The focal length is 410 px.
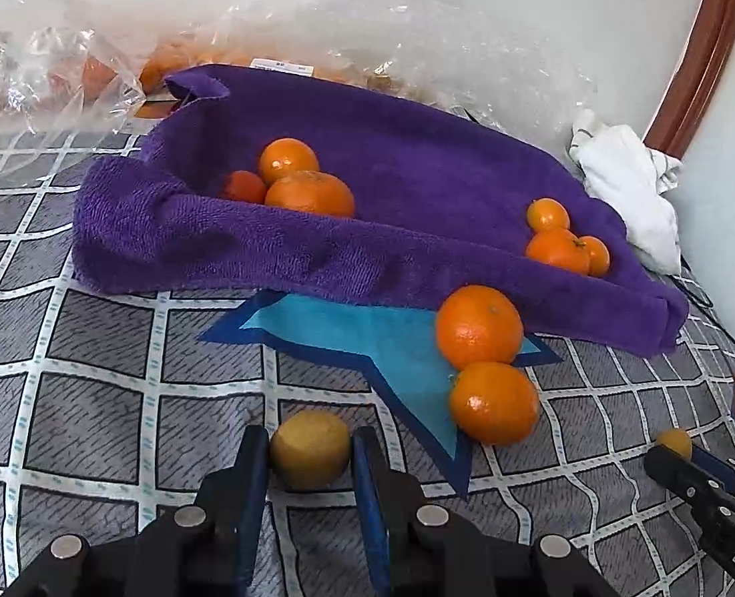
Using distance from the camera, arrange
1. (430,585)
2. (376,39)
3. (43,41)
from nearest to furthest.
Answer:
1. (430,585)
2. (43,41)
3. (376,39)

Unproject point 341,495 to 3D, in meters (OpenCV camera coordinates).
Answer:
(-0.007, 0.062, 0.118)

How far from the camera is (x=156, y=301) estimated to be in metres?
0.147

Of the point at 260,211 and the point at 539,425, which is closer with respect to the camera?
the point at 260,211

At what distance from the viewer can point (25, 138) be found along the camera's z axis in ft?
0.590

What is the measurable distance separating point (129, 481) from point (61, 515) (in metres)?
0.024

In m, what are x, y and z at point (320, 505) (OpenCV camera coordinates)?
(-0.013, 0.062, 0.112)

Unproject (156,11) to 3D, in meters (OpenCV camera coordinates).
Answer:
(-0.198, -0.302, 0.301)

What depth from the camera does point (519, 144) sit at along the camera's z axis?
1.174 ft

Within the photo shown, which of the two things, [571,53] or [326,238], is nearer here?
[326,238]

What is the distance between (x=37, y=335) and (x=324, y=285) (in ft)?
0.383

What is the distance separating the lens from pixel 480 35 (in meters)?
0.382

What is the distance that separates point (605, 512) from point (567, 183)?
0.296 metres

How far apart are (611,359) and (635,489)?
0.291 feet

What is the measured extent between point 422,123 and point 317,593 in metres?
0.337

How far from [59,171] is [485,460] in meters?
0.262

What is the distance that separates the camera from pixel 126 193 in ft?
0.414

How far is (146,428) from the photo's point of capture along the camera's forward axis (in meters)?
0.110

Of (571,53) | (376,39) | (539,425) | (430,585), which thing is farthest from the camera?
(571,53)

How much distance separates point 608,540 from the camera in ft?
0.440

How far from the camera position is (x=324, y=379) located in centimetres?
14.9

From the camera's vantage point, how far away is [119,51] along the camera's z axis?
226mm

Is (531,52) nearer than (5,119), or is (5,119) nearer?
(5,119)
